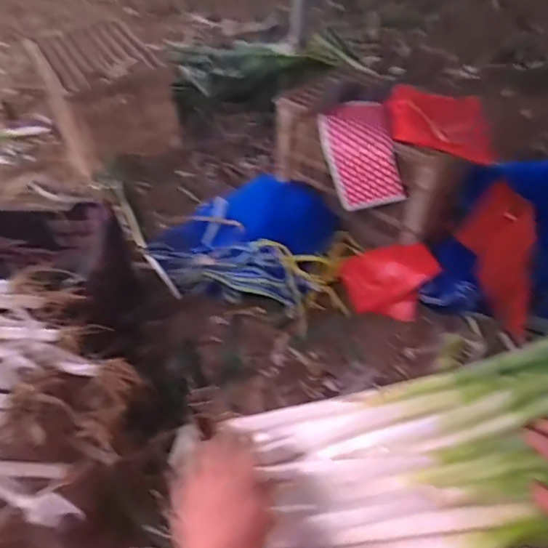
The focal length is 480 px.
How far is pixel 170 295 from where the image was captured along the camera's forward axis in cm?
118.8

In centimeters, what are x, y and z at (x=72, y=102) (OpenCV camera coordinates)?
(-58.5, -49.6, 138.6)

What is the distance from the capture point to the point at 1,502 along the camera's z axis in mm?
605

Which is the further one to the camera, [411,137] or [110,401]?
[411,137]

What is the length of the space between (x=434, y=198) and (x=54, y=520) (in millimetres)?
1000

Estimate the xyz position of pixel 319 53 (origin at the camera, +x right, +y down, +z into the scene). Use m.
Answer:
(0.209, -1.013, 2.195)

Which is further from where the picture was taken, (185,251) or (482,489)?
(185,251)

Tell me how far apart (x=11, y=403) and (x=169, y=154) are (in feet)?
3.402

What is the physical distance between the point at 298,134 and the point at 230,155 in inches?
14.66

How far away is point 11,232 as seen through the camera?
109.7 cm

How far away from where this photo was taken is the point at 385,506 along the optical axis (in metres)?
0.555

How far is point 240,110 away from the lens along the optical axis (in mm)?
1811

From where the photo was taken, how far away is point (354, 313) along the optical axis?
45.95 inches

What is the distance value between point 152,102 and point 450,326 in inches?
42.12

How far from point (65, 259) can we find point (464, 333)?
95.3 centimetres

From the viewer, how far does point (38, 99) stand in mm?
2012

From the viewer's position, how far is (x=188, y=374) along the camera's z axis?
110.2cm

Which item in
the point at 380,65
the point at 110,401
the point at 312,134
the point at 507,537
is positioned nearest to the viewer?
the point at 507,537

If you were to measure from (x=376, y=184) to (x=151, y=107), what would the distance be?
2.449 feet

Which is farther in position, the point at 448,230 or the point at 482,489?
the point at 448,230

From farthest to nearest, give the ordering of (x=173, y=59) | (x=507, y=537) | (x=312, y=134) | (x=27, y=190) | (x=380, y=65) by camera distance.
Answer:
(x=380, y=65) → (x=173, y=59) → (x=27, y=190) → (x=312, y=134) → (x=507, y=537)

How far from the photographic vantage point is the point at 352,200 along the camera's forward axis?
1243 mm

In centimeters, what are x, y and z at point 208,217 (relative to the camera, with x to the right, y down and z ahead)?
(-18.2, -15.7, 133.7)
